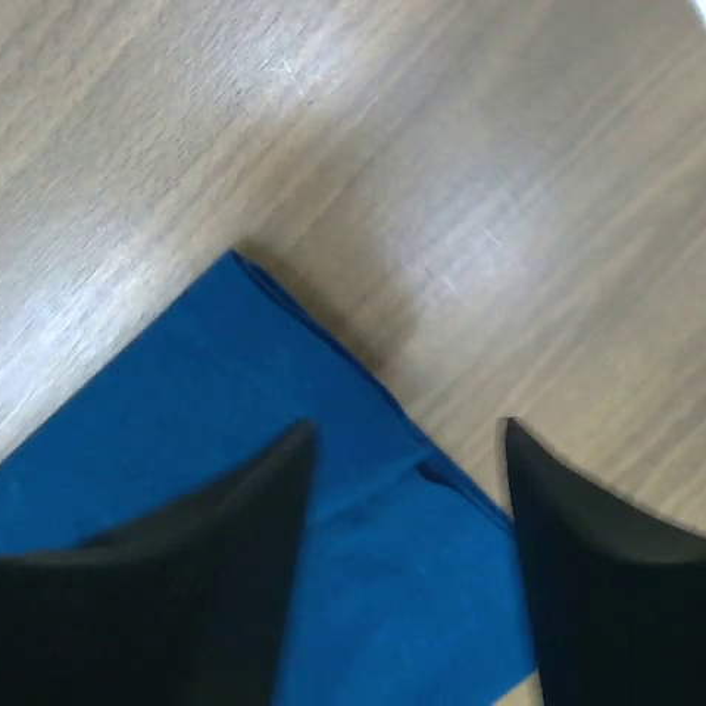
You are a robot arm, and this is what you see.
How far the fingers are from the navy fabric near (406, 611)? The navy fabric is 11.7 centimetres away.
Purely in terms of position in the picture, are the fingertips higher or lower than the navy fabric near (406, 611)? In the picture, the fingertips appear higher than the navy fabric near (406, 611).
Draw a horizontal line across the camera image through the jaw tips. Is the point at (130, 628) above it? No.
